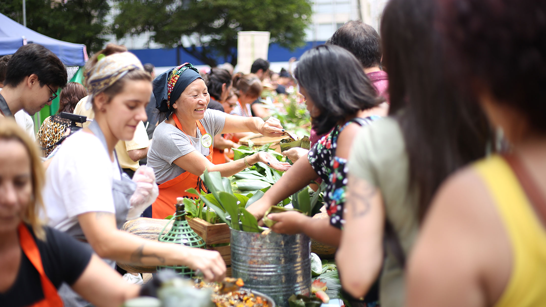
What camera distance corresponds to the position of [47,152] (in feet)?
10.8

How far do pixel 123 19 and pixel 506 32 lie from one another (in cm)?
3018

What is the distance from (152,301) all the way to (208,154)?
2.38 meters

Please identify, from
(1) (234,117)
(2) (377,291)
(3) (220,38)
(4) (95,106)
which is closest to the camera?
(2) (377,291)

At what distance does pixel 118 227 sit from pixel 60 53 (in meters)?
6.42

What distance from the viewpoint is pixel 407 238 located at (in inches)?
44.0

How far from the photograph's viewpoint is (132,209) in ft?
6.03

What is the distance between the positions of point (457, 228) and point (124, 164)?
133 inches

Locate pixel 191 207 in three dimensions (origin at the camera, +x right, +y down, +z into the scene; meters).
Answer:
(-0.47, 0.31, 2.42)

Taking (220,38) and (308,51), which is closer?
(308,51)

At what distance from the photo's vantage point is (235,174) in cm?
314

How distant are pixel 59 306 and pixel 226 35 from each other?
96.7 ft

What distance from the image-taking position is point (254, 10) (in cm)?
2797

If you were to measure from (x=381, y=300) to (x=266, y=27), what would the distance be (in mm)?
29647

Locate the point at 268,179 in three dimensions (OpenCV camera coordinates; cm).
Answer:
(-3, 19, 303)

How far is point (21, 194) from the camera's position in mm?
1215

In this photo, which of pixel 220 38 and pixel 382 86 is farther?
pixel 220 38

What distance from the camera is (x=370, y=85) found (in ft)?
5.43

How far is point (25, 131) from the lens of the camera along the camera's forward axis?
1281 millimetres

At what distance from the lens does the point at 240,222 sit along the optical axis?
195 centimetres

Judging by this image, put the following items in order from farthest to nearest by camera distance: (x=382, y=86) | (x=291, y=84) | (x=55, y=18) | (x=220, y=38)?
(x=220, y=38) → (x=55, y=18) → (x=291, y=84) → (x=382, y=86)

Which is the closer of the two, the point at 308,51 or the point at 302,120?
the point at 308,51

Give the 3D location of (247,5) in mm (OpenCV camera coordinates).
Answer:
(-1656, -9731, 27828)
